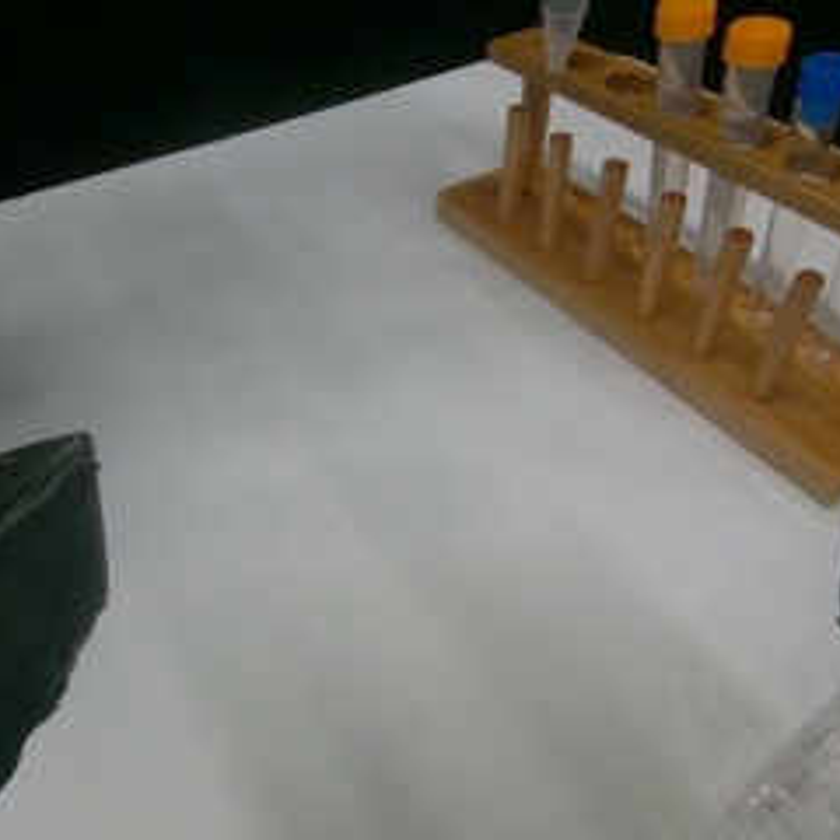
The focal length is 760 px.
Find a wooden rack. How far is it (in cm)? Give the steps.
Location: (810, 411)
Endpoints: (668, 386), (781, 126)
Size in pixels = sqrt((781 - 668)^2 + (386 - 126)^2) = 283 px
Physical size: about 10.7 cm
Distance from the camera = focal length * physical size / size in pixels = 760 * 10.7 / 283 = 28.7 cm
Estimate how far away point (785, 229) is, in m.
0.291
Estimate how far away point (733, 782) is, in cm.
21.0
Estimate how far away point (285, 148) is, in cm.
47.0
